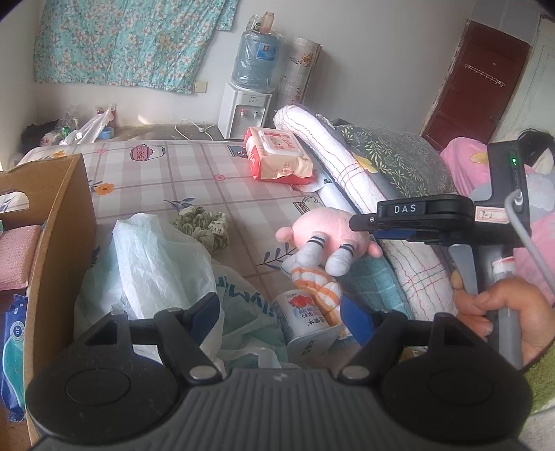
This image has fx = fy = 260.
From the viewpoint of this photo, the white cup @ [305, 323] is 23.1 cm away.
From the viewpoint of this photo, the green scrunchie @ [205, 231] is 30.0 cm away.
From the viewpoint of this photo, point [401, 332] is 7.8 cm away.
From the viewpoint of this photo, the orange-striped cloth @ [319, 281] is 27.8 cm away.
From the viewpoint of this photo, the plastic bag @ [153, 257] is 17.4 cm away.
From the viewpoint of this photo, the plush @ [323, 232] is 30.0 cm away.
